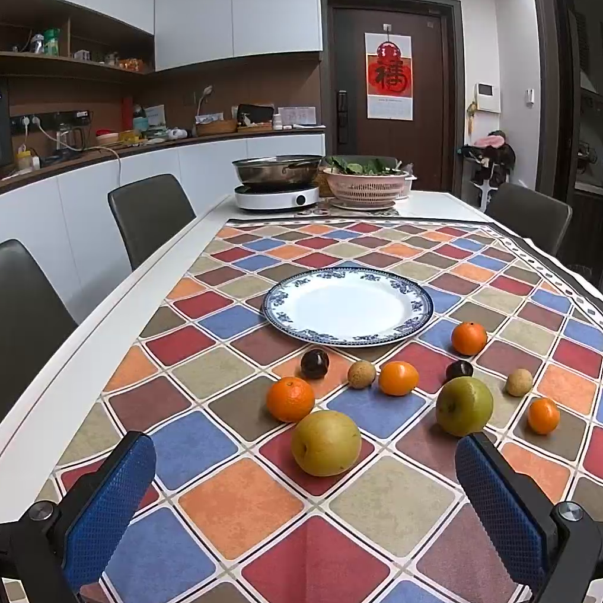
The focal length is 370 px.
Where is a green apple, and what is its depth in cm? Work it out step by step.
Position in the image: (327, 440)
Edges: (291, 443), (360, 443)
Span in the image = 360 - 291 = 69 px
True span: about 4.8 cm
Distance = focal length * true span / span in the image = 370 * 4.8 / 69 = 25.7 cm
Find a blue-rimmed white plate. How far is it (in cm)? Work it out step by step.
Position in the image: (327, 306)
Edges: (262, 306), (433, 306)
Span in the image = 433 - 262 = 171 px
True span: about 21.7 cm
Distance = focal length * true span / span in the image = 370 * 21.7 / 171 = 47.0 cm
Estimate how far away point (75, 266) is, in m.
1.071
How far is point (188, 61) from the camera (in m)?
1.634
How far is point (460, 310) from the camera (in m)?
0.463
